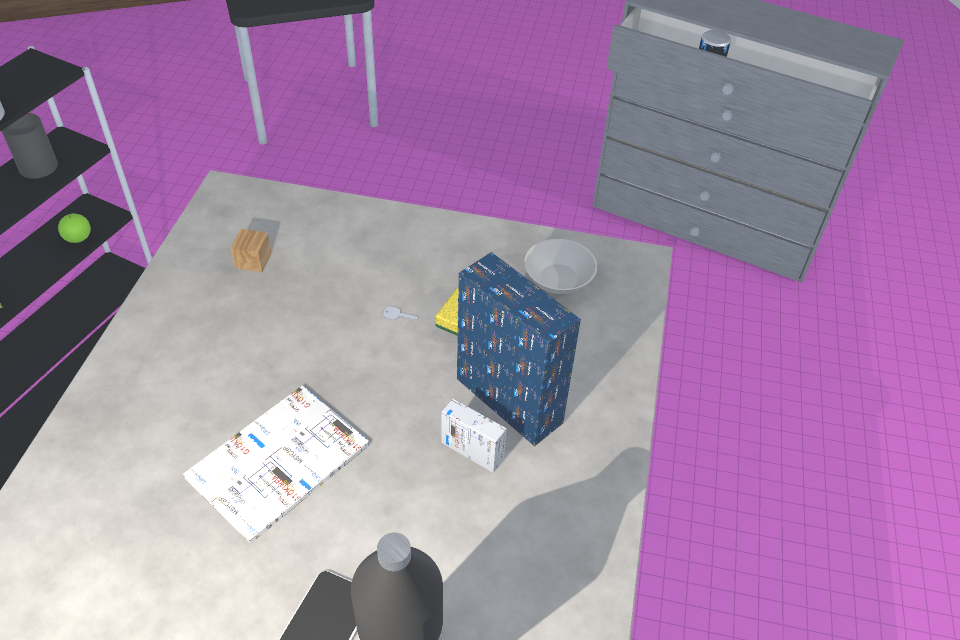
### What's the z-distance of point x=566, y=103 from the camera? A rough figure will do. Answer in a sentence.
Along the camera's viewing axis, point x=566, y=103 is 326 centimeters out.

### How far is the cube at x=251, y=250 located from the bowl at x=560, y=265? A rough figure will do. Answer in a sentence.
The bowl at x=560, y=265 lies at a distance from the cube at x=251, y=250 of about 50 centimeters.

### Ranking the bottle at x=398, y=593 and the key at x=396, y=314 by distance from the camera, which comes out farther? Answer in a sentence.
Seen from the camera, of the bottle at x=398, y=593 and the key at x=396, y=314 the further one is the key.

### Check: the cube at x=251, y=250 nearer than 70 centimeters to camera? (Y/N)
N.

